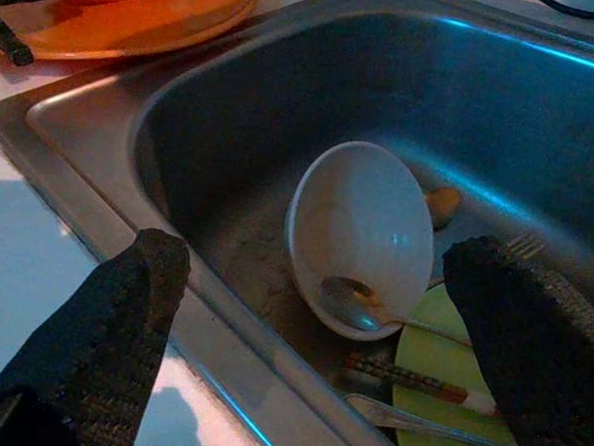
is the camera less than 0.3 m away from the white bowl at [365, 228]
No.
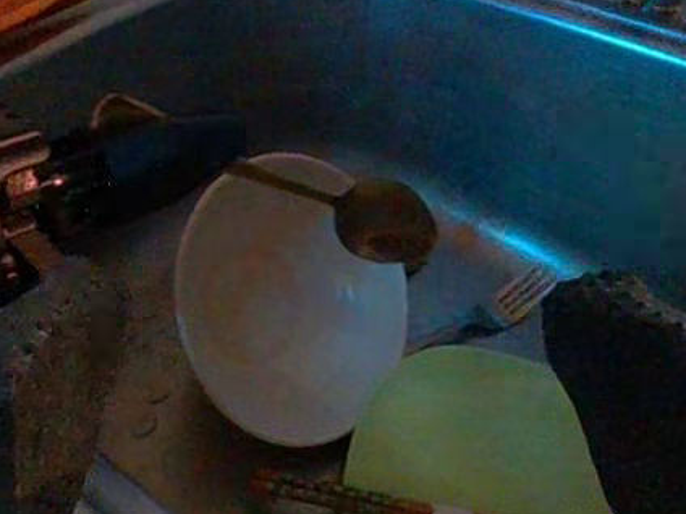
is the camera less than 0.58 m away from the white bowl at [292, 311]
Yes.
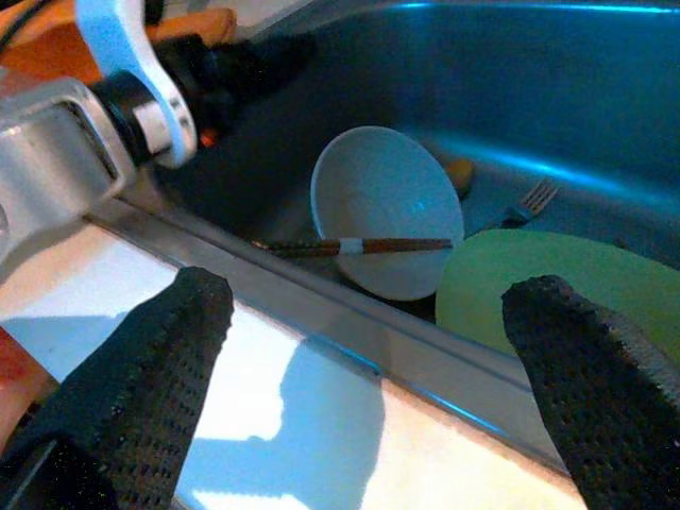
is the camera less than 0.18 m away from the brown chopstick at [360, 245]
No.
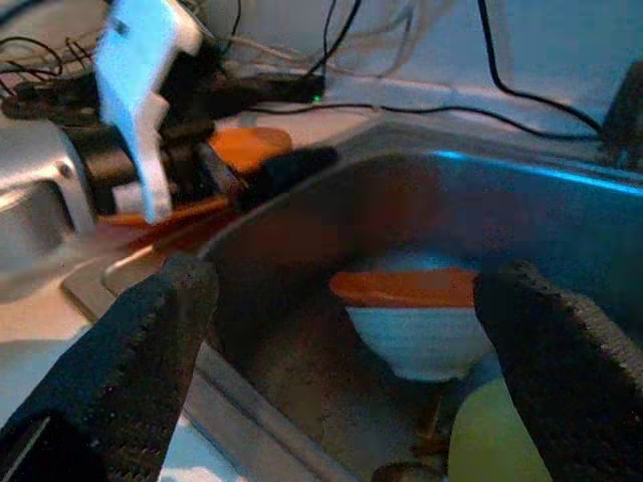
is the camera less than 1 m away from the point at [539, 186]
Yes.
